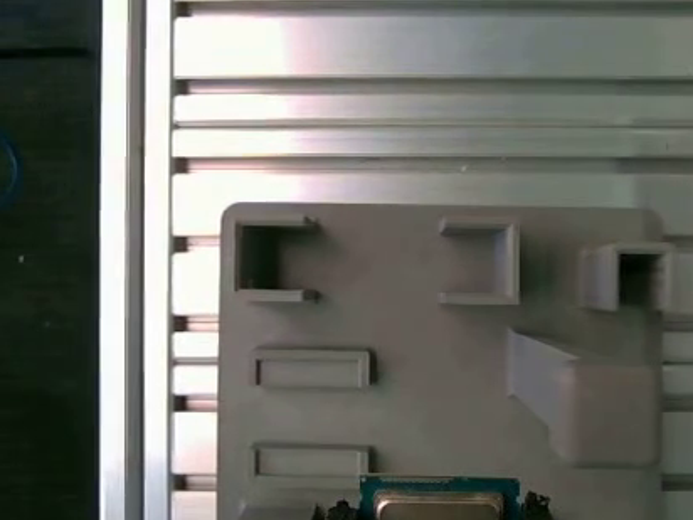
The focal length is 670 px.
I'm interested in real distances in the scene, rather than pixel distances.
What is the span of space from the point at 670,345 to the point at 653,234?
5.6 centimetres

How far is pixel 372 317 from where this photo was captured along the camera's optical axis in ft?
1.06

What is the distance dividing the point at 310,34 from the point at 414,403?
191mm

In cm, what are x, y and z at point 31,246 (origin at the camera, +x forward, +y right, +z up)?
(121.9, -55.6, 2.3)

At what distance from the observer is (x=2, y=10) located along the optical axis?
1246 mm

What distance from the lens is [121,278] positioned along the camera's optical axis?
1.124 ft

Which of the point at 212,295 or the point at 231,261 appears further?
the point at 212,295

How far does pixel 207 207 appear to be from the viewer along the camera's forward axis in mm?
341

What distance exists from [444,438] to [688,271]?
0.15 metres

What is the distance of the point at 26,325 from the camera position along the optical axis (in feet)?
3.98

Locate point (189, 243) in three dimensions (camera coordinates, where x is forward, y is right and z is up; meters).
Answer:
(0.343, -0.079, 0.008)

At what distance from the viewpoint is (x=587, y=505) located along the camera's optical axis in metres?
0.31

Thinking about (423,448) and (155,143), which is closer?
(423,448)

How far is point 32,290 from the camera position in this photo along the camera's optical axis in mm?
1215

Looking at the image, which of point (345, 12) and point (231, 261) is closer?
point (231, 261)

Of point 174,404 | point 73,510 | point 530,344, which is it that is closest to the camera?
point 530,344

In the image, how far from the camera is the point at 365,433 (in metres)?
0.32

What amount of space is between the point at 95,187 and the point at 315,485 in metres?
1.02

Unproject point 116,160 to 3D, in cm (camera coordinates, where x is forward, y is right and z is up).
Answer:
(34.6, -11.5, 5.0)

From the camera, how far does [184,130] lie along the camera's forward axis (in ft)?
1.13

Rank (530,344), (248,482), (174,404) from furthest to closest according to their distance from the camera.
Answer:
(174,404) → (248,482) → (530,344)

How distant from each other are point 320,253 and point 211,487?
130 millimetres

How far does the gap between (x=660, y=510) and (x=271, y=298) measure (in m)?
0.22
